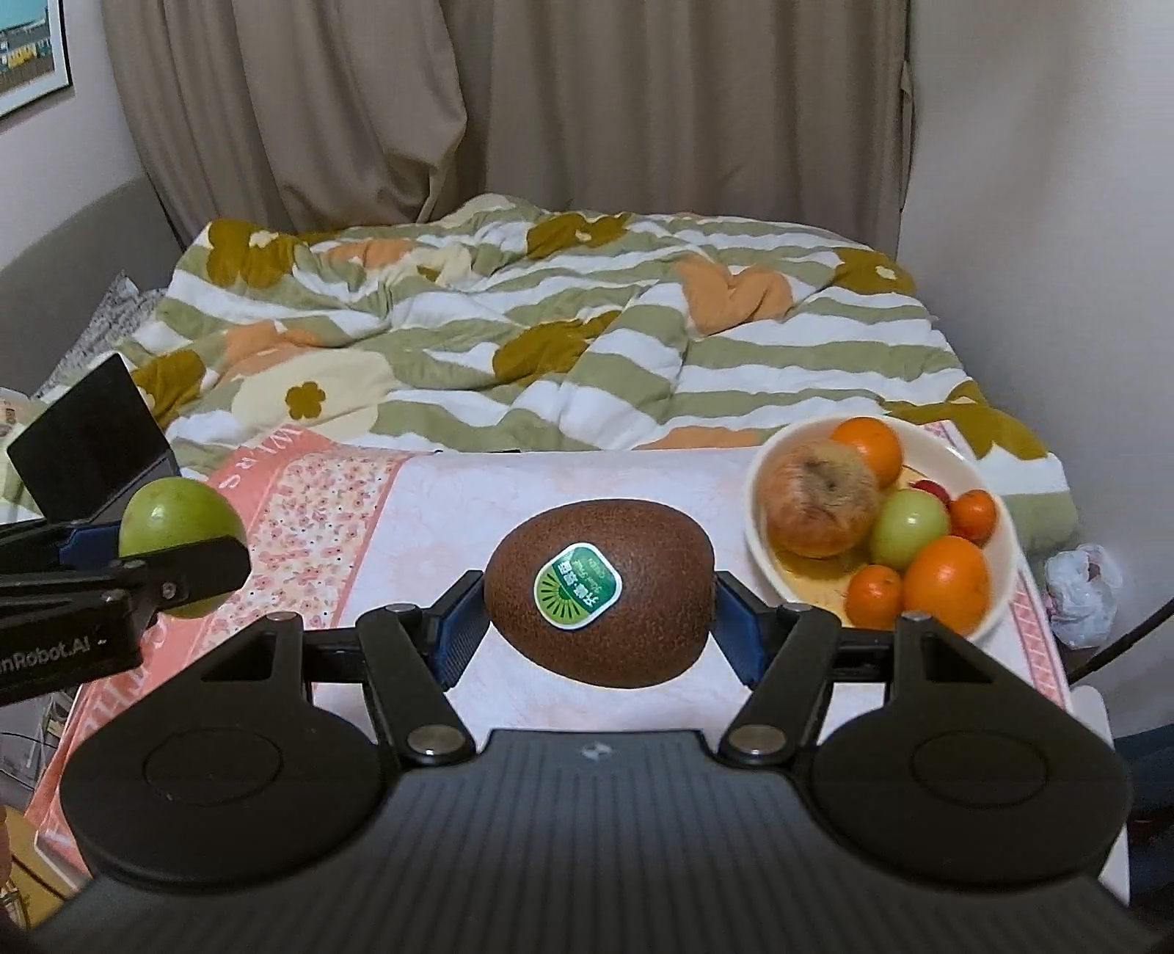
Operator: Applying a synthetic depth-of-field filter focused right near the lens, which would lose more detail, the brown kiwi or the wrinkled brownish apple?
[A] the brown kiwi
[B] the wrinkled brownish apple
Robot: [B]
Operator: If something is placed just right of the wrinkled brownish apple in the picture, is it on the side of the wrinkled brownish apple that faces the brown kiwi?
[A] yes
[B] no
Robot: [B]
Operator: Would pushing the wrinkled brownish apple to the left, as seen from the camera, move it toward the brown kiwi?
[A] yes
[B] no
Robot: [A]
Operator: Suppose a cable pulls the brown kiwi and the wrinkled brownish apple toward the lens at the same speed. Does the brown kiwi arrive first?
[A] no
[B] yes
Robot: [B]
